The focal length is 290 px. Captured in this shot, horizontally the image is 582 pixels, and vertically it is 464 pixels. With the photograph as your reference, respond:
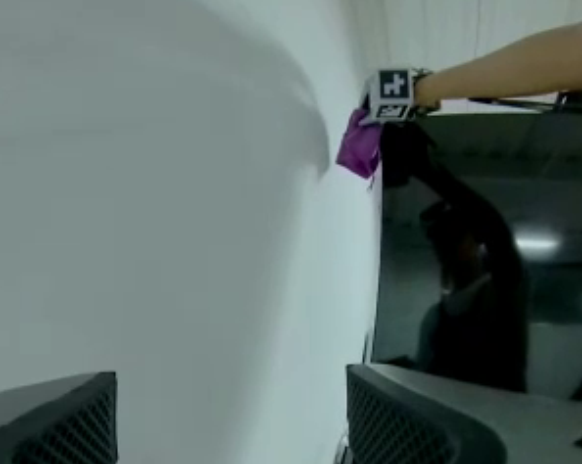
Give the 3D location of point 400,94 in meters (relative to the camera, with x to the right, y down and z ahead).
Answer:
(0.205, -0.246, 0.508)

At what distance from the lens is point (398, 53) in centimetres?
168.9

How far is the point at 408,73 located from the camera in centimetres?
49.2

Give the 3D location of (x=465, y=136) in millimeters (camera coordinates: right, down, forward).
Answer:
(355, -188, 555)

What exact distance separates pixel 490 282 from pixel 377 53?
5.784ft

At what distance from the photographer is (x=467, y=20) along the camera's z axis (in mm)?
1396

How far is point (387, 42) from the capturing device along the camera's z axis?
162.3cm

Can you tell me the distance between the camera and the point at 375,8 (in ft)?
4.682

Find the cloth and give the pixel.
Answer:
(357,145)

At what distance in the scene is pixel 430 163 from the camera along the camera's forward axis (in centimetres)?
55.2

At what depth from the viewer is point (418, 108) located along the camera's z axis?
1.787 ft

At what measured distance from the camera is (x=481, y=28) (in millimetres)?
1418
